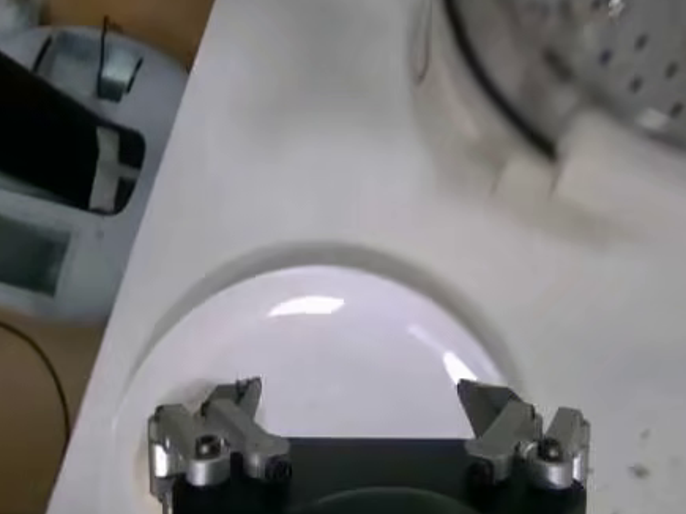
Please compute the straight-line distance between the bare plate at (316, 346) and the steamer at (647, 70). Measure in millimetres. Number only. 295
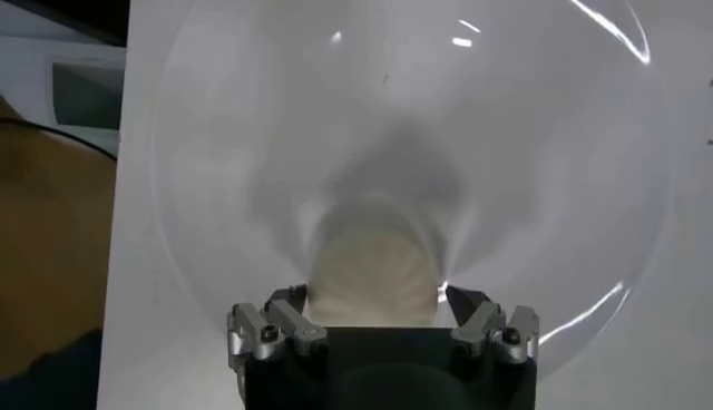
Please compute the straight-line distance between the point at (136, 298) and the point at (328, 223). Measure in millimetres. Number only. 143
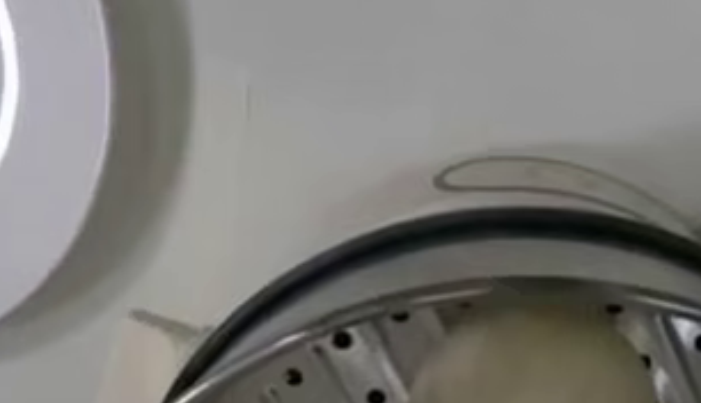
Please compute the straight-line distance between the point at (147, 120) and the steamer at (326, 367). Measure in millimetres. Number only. 193
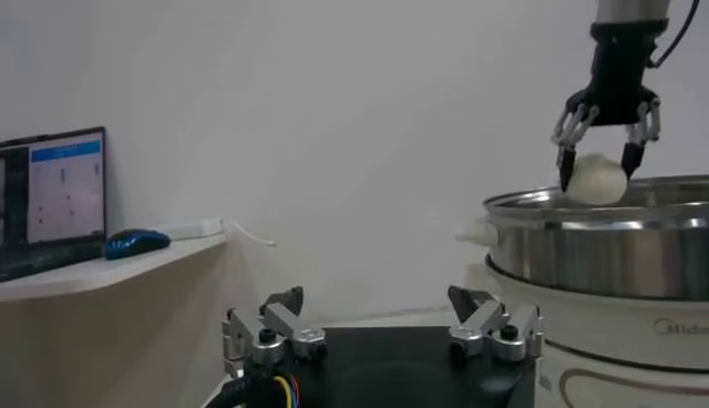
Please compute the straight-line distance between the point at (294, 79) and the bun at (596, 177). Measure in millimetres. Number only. 514
